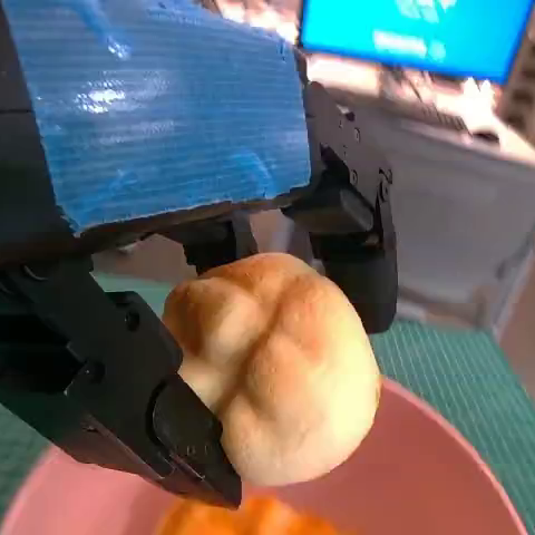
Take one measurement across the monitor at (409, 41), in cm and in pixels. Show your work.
Physical size ≈ 53.0 cm
Endpoints: (300, 41), (521, 41)
Apparent size = 521 − 300 = 221 px
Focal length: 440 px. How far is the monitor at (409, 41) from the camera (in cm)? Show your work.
Depth = focal length × physical size ÷ apparent size = 440 × 53.0 ÷ 221 = 105.5 cm
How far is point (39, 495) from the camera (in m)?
0.159
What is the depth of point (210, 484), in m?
0.098
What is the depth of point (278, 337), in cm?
10.8
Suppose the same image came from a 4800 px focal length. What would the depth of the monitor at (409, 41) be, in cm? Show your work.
Depth = focal length × physical size ÷ apparent size = 4800 × 53.0 ÷ 221 = 1151.1 cm
